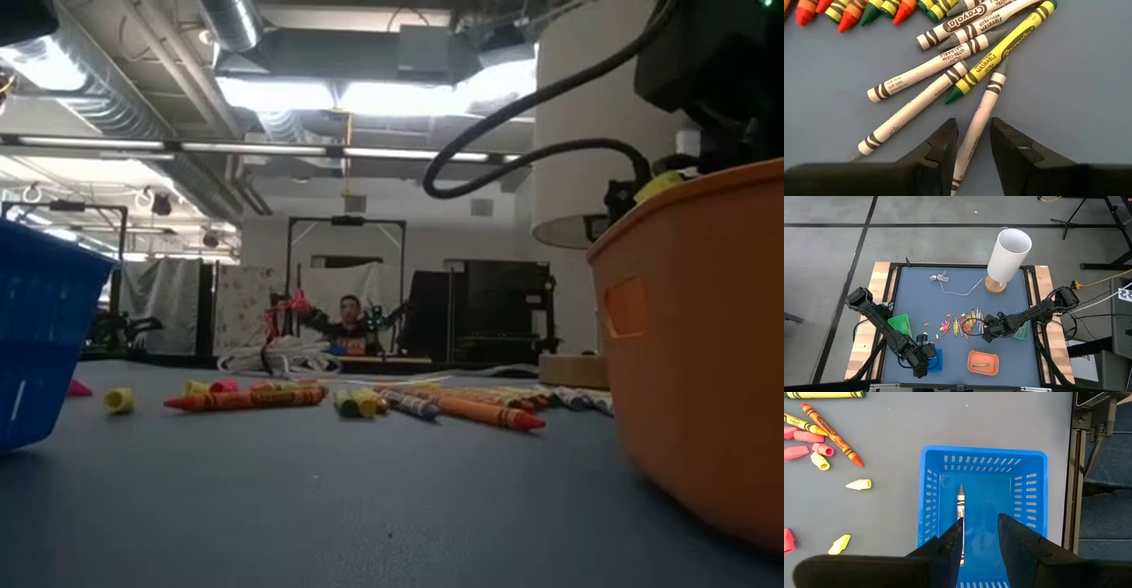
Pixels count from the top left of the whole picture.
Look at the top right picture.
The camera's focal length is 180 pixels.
(1) You're looking through the wrist camera. How would you move to aim straight at the grey-white crayon located at <981, 115>? Report lengths in cm.
Solution: right by 0.3 centimetres, then up by 1.0 centimetres
